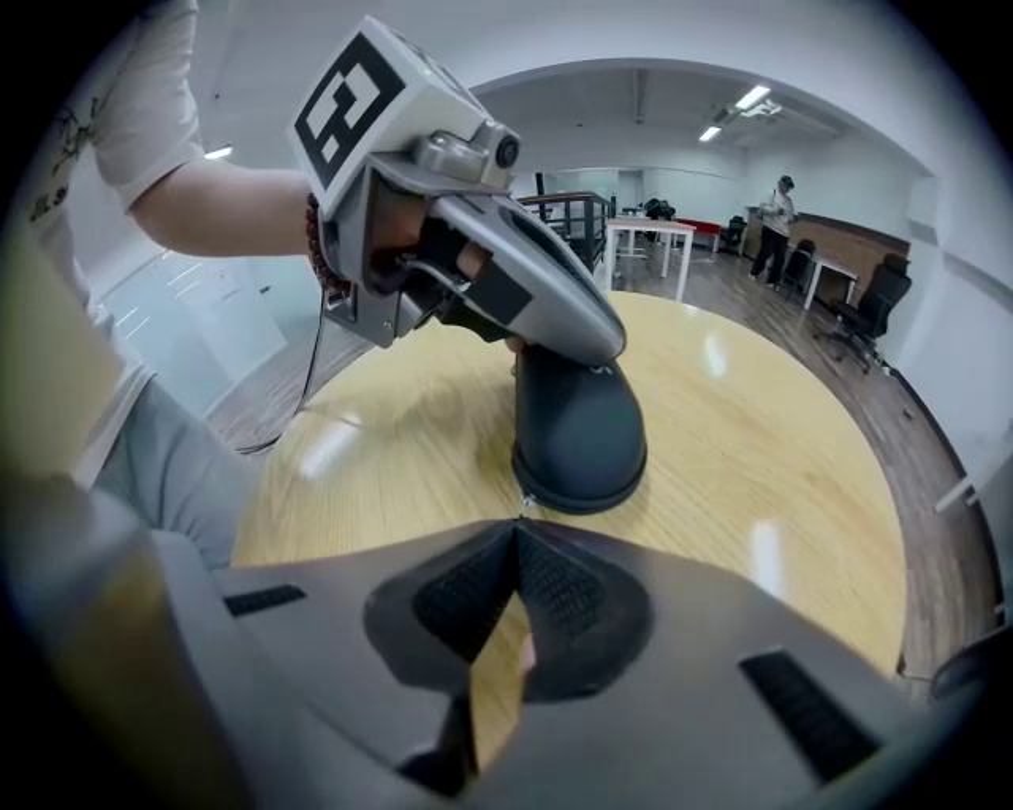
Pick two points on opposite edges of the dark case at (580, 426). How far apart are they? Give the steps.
True size ≈ 8.2 cm
Endpoints: (578, 513), (582, 365)
Size in pixels = √((582 − 578)² + (513 − 365)²) = 148 px
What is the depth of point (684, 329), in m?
0.257
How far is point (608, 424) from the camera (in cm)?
11.9
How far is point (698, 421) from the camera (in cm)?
15.7
